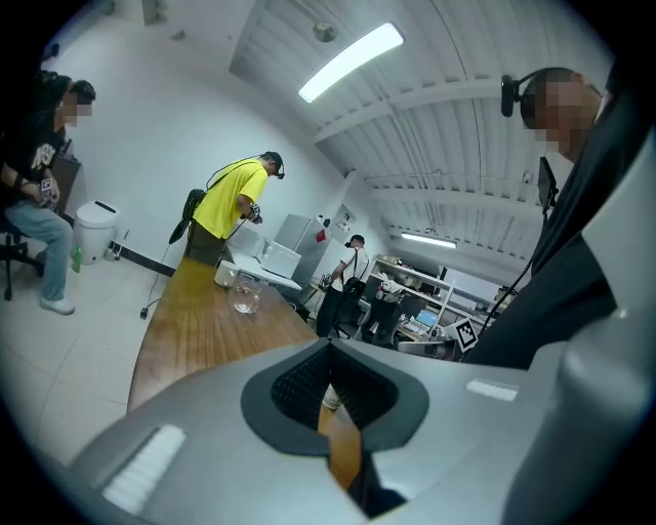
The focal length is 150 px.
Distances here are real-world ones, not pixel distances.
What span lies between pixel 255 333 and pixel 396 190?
2.978 m

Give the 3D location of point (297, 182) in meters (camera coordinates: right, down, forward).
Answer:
(-0.437, -1.188, 2.165)

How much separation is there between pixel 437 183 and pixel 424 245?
80.85 inches

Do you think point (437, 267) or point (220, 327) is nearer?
point (220, 327)

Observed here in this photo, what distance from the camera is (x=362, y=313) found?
2925 millimetres

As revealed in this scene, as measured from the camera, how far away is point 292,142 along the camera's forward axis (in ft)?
6.316

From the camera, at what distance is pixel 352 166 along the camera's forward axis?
258.3 cm

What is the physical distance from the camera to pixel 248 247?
58.40 inches

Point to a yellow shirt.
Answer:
(229, 200)

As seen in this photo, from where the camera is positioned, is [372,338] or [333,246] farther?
[333,246]

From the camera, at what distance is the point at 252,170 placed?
95.3cm

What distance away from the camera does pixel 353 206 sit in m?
2.730

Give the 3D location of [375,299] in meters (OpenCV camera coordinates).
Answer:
(0.692, 0.558, 2.096)

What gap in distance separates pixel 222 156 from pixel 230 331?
6.846 feet

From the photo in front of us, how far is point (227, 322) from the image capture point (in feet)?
1.353

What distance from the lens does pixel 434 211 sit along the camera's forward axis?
2509 millimetres

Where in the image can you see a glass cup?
(245, 297)

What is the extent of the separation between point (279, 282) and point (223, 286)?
62.4 centimetres

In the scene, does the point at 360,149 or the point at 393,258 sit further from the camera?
the point at 393,258
